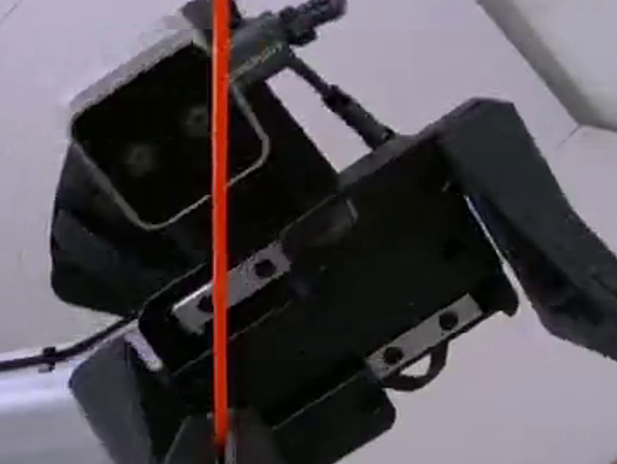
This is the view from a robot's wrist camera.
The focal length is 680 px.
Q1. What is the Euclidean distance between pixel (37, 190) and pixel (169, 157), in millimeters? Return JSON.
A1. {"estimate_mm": 682}

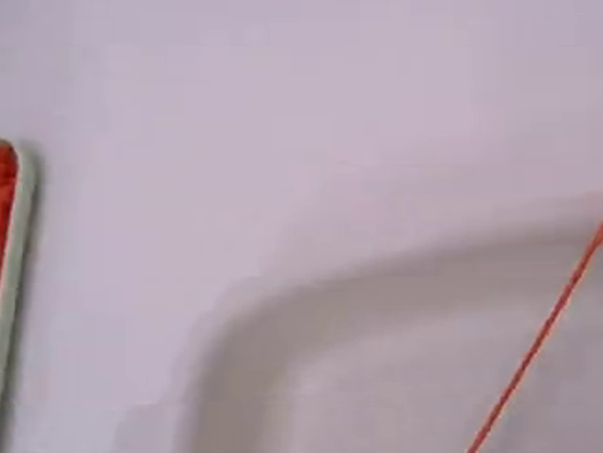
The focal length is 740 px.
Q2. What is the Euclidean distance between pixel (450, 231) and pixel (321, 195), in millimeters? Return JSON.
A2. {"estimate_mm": 88}

